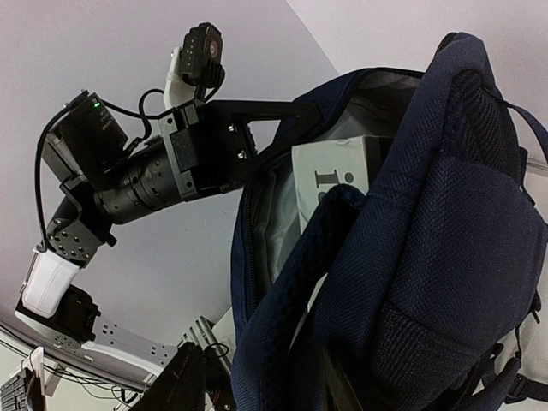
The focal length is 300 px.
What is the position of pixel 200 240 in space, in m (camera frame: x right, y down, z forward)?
(-0.160, 0.082, 0.693)

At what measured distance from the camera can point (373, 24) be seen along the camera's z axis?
1.664 feet

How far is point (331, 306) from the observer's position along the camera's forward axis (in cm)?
8.9

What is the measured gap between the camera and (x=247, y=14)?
583mm

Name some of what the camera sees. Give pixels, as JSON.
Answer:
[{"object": "padded top strap", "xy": [300, 292]}]

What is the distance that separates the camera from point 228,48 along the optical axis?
1.932 feet

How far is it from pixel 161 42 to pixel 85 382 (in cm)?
88.7

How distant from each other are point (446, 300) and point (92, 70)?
62.3 cm

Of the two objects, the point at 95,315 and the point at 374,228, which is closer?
the point at 374,228

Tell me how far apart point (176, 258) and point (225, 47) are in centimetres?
49.9

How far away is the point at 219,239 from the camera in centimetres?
71.8

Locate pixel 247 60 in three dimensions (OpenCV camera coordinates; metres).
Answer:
(-0.046, -0.334, 0.620)

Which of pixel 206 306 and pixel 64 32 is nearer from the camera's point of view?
pixel 64 32

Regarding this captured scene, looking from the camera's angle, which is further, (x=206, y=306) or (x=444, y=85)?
(x=206, y=306)

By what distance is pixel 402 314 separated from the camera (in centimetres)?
7.6

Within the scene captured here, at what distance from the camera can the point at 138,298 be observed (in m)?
0.650

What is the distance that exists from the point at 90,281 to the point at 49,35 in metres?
0.534

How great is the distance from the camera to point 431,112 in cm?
8.5
